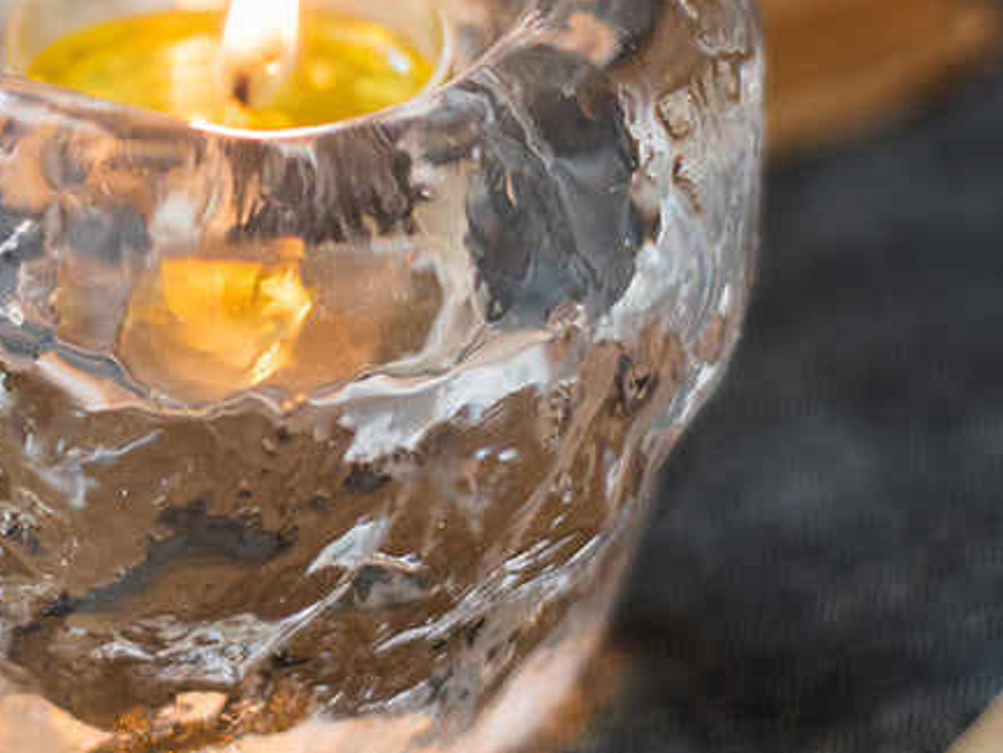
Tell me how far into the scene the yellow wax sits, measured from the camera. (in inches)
Estimated at 11.5in.
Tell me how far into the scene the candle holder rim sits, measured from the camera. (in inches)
Estimated at 9.6in.
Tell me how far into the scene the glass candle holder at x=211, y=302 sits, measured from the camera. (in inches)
Estimated at 9.6in.
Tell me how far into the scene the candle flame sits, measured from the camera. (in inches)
Estimated at 10.7in.
